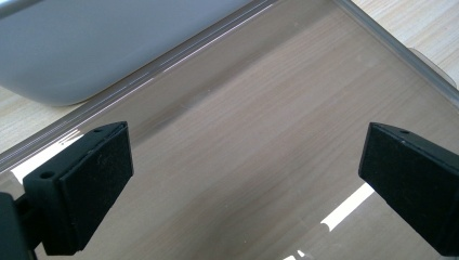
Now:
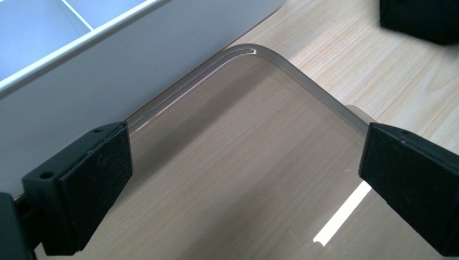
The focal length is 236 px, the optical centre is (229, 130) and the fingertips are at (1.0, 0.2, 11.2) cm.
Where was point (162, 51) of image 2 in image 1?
out of view
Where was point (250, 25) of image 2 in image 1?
out of view
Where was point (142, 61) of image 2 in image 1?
out of view
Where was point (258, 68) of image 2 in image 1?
[315, 7]
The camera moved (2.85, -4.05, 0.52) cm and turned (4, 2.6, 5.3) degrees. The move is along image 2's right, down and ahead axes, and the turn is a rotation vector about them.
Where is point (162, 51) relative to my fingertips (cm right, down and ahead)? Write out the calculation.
In image 1: out of view, so can't triangulate
Depth: about 13.7 cm
Right of the camera = (x - centre x) * depth / focal length = (162 - 229) * 13.7 / 236 = -3.9 cm
Down from the camera = (y - centre y) * depth / focal length = (51 - 130) * 13.7 / 236 = -4.6 cm
From the fingertips = (right, down, depth) - fingertips = (-3.9, -4.6, 13.7) - (1.0, 0.2, 11.2) = (-4.9, -4.8, 2.5) cm
Is that point where the fingertips would close? no
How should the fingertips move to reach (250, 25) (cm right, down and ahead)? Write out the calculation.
In image 1: out of view, so can't triangulate
Depth: about 19.5 cm
Right of the camera = (x - centre x) * depth / focal length = (250 - 229) * 19.5 / 236 = 1.7 cm
Down from the camera = (y - centre y) * depth / focal length = (25 - 130) * 19.5 / 236 = -8.7 cm
From the fingertips = (right, down, depth) - fingertips = (1.7, -8.7, 19.5) - (1.0, 0.2, 11.2) = (0.7, -8.9, 8.3) cm
Is that point where the fingertips would close? no
